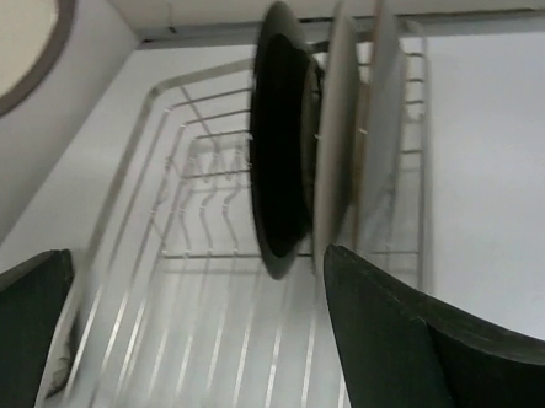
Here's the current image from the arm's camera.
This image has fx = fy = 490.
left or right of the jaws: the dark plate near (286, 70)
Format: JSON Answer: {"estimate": "right"}
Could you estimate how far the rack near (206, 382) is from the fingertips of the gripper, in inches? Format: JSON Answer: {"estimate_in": 12.9}
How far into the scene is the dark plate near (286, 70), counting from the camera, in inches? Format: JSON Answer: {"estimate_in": 13.0}
